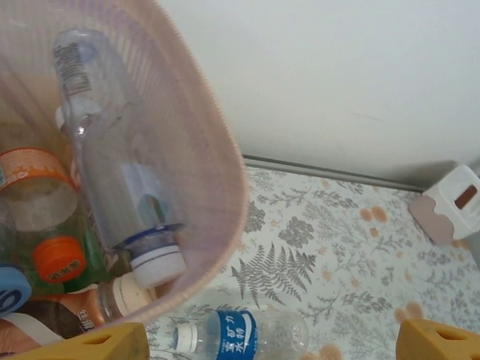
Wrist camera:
Laterally, the blue-labelled bottle @ (245, 336) lies away from the gripper tips by 3 centimetres left.
Depth-wise, along the approach, the blue-labelled bottle @ (245, 336) lies in front of the fingers by 22 centimetres.
